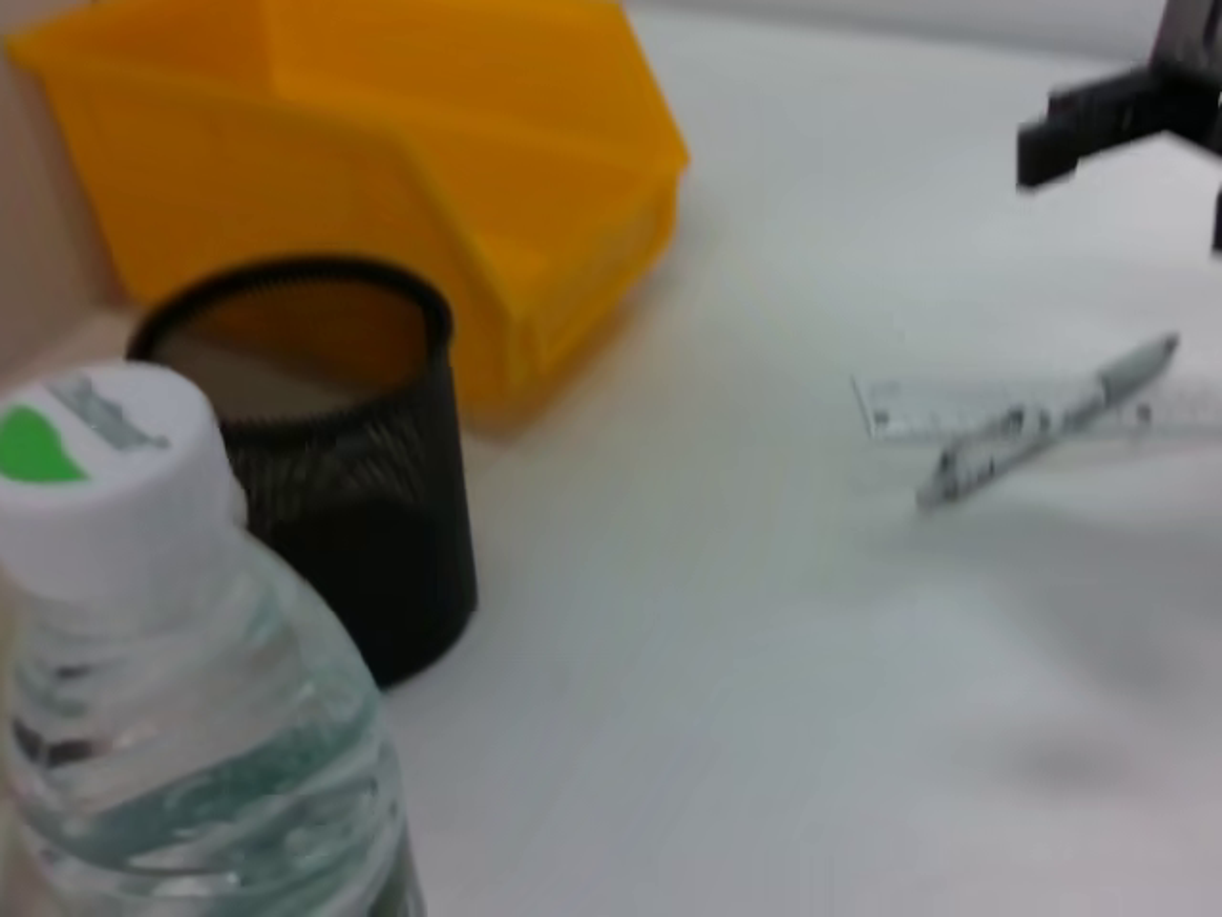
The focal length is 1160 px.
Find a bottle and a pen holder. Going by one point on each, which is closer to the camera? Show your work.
Bottle: at (172, 726), depth ~ 17.6 cm
Pen holder: at (365, 497), depth ~ 29.6 cm
Compare the depths: 17.6 < 29.6
Closer: bottle
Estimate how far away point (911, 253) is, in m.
0.53
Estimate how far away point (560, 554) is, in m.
0.38
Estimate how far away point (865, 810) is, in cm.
30.5
